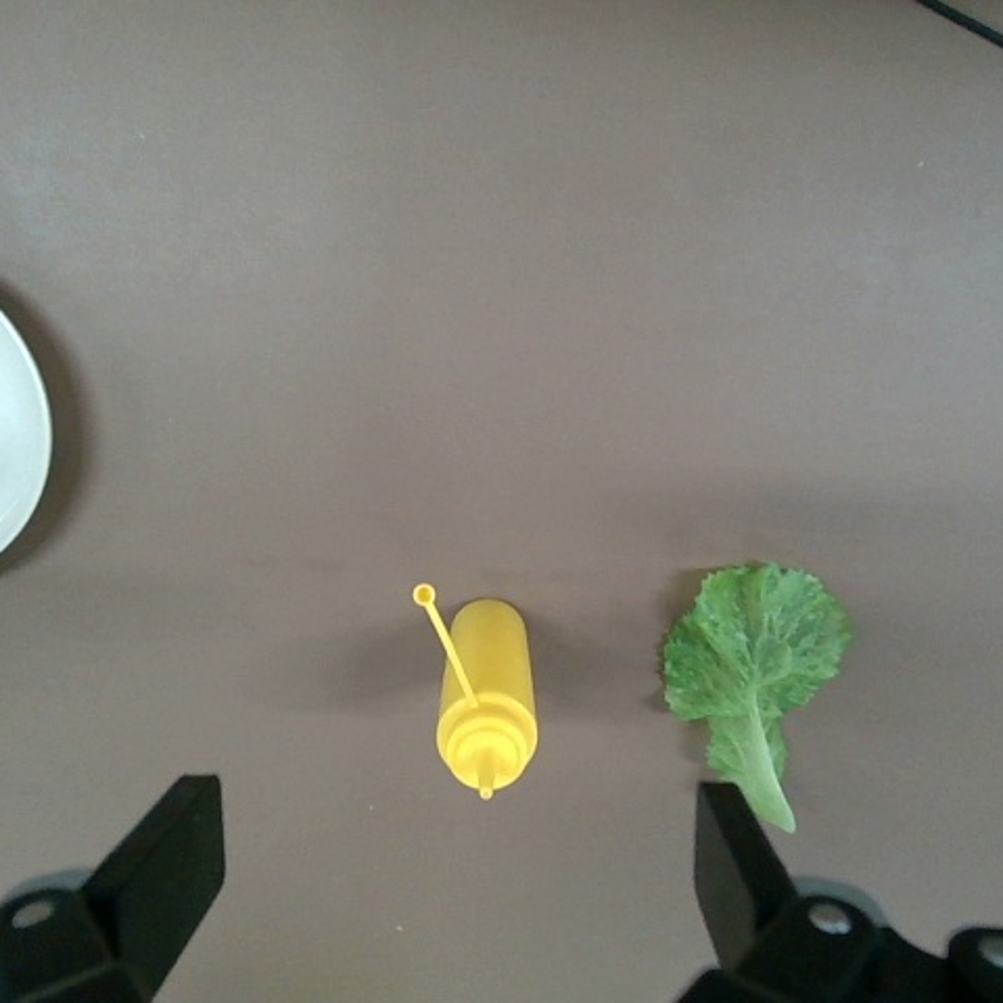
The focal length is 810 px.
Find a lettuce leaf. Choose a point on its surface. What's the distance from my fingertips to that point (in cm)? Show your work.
Where the fingertips would meet: pixel (466, 799), depth ≈ 16.4 cm
Lettuce leaf: pixel (755, 659), depth ≈ 50.3 cm
Forward = object depth − fingertip depth = 50.3 − 16.4 = 33.9 cm
Right of the fingertips ≈ 15.8 cm
Down from the fingertips ≈ 3.6 cm
Straight-line distance = √(forward² + right² + down²) = √(33.9² + 15.8² + 3.6²) = 37.6 cm
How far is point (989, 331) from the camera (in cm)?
48.5
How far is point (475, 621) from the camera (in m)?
0.474
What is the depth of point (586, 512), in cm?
49.9
